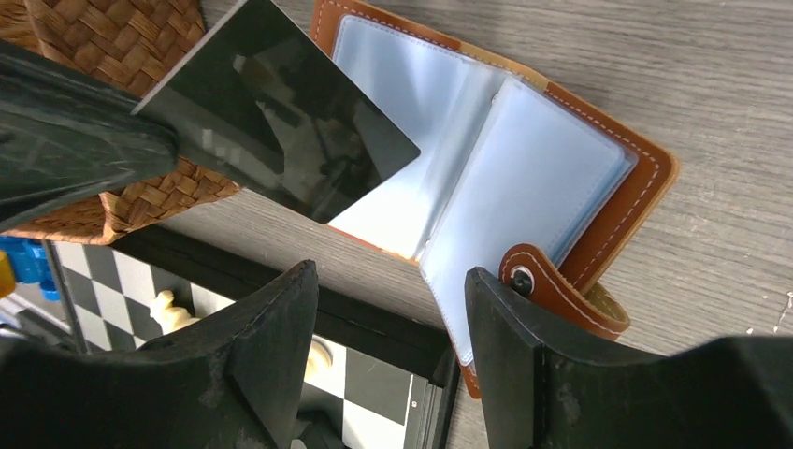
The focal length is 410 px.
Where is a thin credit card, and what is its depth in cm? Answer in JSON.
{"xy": [271, 116], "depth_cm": 12.0}
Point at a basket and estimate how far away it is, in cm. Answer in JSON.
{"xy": [122, 39], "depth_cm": 17.1}
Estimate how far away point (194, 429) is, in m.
0.063
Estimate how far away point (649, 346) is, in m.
0.173
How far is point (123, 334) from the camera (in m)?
0.301
